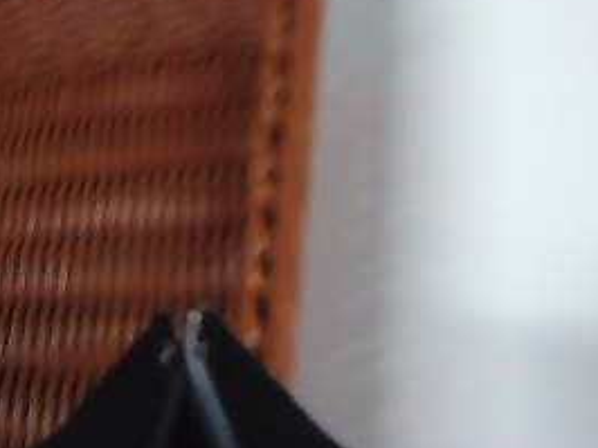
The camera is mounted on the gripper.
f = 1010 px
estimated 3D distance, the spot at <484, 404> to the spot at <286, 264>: 7 cm
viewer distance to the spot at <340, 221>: 29 cm
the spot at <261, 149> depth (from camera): 24 cm
